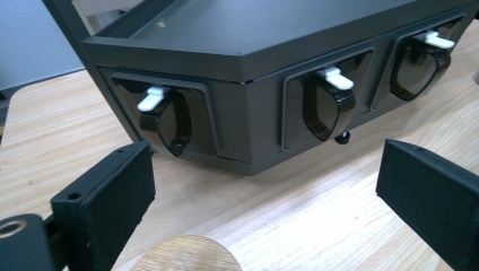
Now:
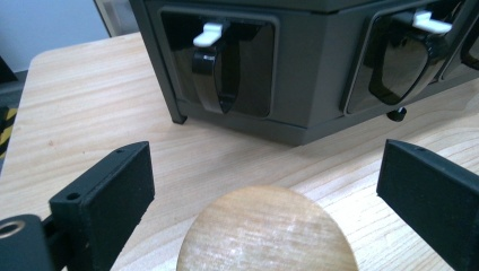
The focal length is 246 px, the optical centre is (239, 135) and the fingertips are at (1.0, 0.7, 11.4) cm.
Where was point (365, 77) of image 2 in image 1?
[298, 118]
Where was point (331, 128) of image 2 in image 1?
[275, 160]
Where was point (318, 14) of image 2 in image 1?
[237, 83]
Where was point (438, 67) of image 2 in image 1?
[363, 102]
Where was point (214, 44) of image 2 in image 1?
[155, 108]
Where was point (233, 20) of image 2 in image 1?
[171, 86]
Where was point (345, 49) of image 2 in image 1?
[270, 103]
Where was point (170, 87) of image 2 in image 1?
[133, 130]
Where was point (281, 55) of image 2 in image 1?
[216, 111]
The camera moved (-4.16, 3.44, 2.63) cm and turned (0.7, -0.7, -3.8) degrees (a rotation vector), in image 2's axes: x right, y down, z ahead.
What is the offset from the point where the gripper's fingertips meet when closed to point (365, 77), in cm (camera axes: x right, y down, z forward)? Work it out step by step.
In image 1: (298, 118)
Lens distortion: small
With the camera's turn undone = (298, 118) rotated by (-0.7, 0.7, 3.8) degrees = (302, 125)
Parallax in x = 302 - 365 = -63 px
Pixels from centre = 302 - 239 = 63 px
Depth = (focal length × move right - pixels from centre × move ahead) / parallax = (246 × (-4.16) - 63 × 2.63) / (-63) = (-1023.36 - 165.69) / (-63) = -1189.05 / (-63) = 18.9 cm
Right of the camera = (x - centre x) × depth / focal length = (365 - 239) × 18.9 / 246 = 9.7 cm
Down from the camera = (y - centre y) × depth / focal length = (77 - 135) × 18.9 / 246 = -4.5 cm
From the fingertips = (right, down, depth) - fingertips = (9.7, -4.5, 18.9) - (1.0, 0.7, 11.4) = (8.7, -5.2, 7.5) cm
Between the fingers? no
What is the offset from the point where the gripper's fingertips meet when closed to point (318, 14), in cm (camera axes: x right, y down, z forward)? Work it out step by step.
In image 1: (237, 83)
Lens distortion: small
With the camera's turn undone = (237, 83) rotated by (-0.7, 0.7, 3.8) degrees = (243, 86)
Parallax in x = 243 - 318 = -75 px
Pixels from centre = 243 - 239 = 4 px
Depth = (focal length × move right - pixels from centre × move ahead) / parallax = (246 × (-4.16) - 4 × 2.63) / (-75) = (-1023.36 - 10.52) / (-75) = -1033.88 / (-75) = 13.8 cm
Right of the camera = (x - centre x) × depth / focal length = (318 - 239) × 13.8 / 246 = 4.4 cm
Down from the camera = (y - centre y) × depth / focal length = (14 - 135) × 13.8 / 246 = -6.8 cm
From the fingertips = (right, down, depth) - fingertips = (4.4, -6.8, 13.8) - (1.0, 0.7, 11.4) = (3.4, -7.5, 2.4) cm
Between the fingers? no
